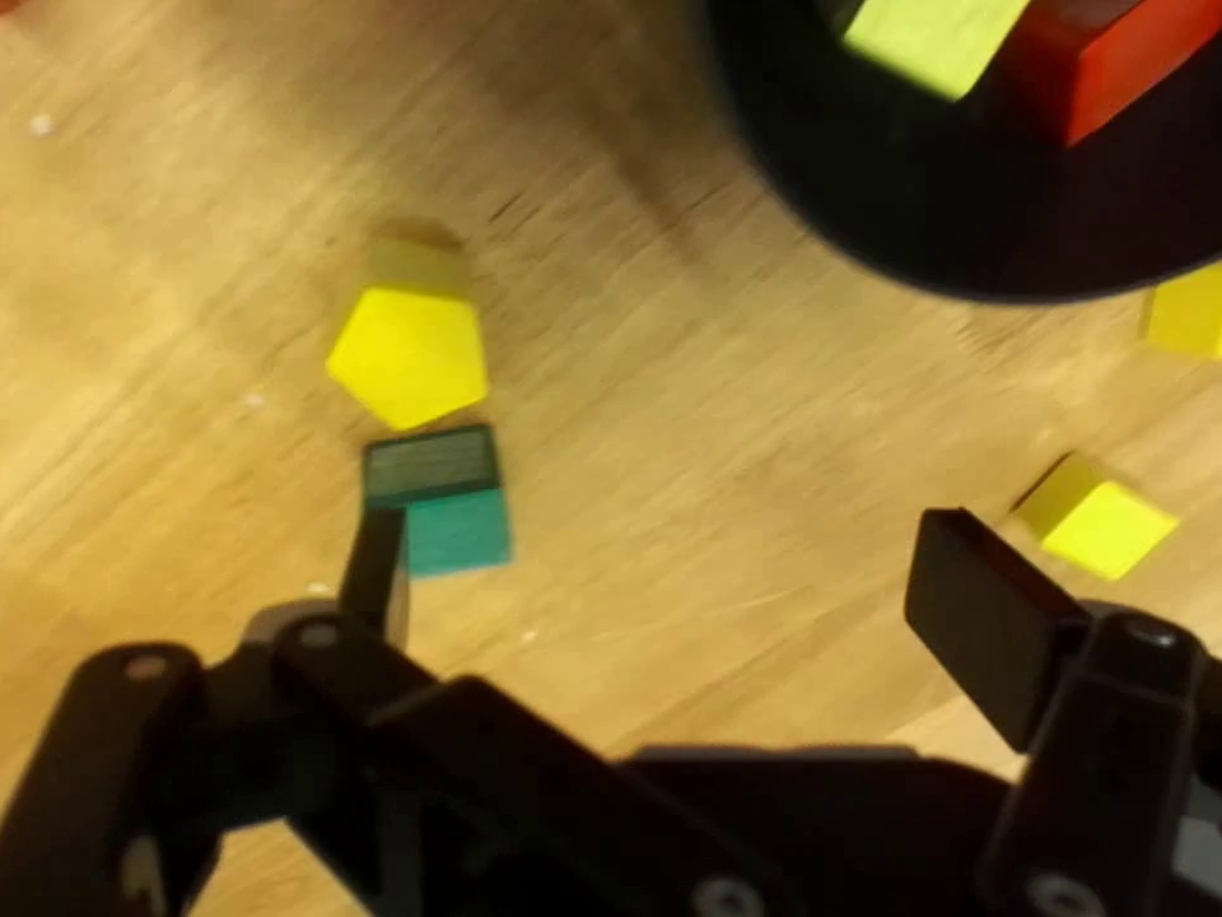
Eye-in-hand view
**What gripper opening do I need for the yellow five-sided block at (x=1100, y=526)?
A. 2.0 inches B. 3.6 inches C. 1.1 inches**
C

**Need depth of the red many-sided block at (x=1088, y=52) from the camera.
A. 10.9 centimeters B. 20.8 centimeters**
B

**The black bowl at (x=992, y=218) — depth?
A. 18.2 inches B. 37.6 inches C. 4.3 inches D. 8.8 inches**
D

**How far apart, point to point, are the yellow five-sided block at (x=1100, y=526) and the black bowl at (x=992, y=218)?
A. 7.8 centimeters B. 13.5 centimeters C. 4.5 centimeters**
B

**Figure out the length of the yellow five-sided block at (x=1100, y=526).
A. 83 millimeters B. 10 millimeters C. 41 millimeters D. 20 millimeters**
C

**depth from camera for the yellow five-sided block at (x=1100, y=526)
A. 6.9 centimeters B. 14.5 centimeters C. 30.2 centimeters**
C

